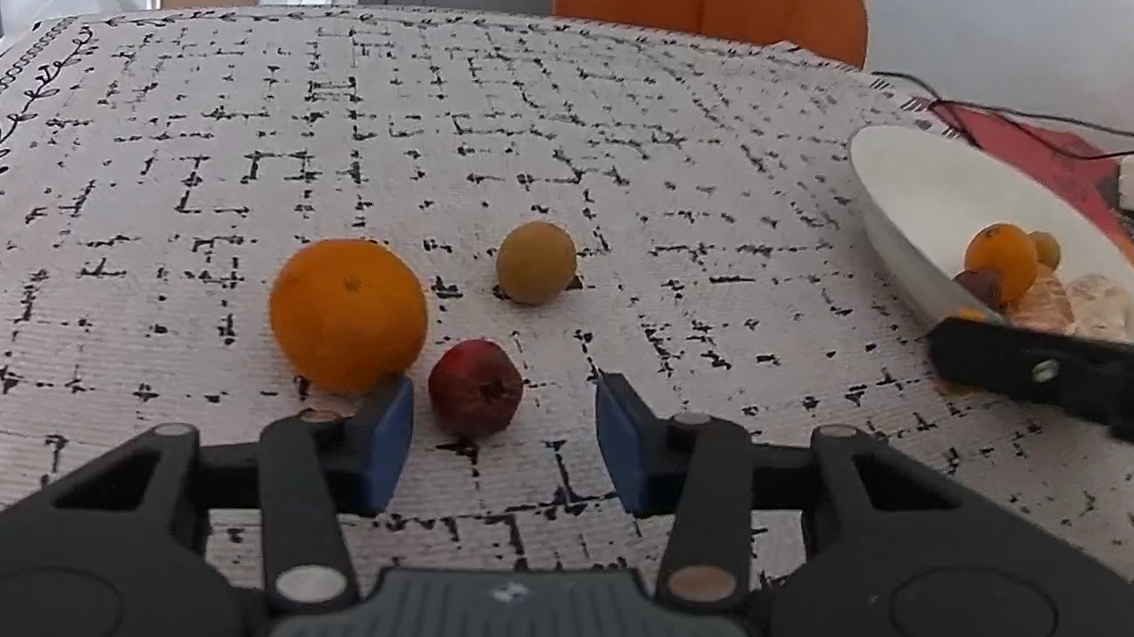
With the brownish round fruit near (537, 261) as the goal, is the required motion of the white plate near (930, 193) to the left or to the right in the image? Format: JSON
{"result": "left"}
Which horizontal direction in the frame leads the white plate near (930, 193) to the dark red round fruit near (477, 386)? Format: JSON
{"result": "left"}
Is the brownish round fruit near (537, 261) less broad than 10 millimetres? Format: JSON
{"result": false}
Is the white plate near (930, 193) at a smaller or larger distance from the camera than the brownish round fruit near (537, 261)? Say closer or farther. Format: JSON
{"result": "farther"}
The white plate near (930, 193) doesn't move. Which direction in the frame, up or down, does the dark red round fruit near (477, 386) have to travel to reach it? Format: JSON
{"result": "up"}
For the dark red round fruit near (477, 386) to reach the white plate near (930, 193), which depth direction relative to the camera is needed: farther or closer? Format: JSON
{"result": "farther"}
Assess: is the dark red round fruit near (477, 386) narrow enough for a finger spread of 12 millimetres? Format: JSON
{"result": false}
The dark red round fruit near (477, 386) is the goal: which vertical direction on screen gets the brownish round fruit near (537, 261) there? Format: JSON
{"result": "down"}
